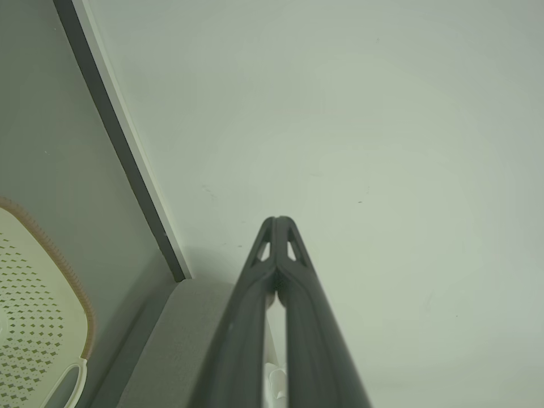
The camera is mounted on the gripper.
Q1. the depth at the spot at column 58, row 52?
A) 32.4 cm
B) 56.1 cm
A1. B)

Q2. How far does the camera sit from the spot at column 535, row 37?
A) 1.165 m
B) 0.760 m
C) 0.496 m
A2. C)

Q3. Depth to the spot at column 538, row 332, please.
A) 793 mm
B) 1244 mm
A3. A)

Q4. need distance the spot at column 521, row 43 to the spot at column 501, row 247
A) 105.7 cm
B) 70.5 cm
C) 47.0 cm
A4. C)

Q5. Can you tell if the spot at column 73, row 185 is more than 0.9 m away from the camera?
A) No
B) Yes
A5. A)

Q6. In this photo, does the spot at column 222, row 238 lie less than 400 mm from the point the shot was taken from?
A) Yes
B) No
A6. B)

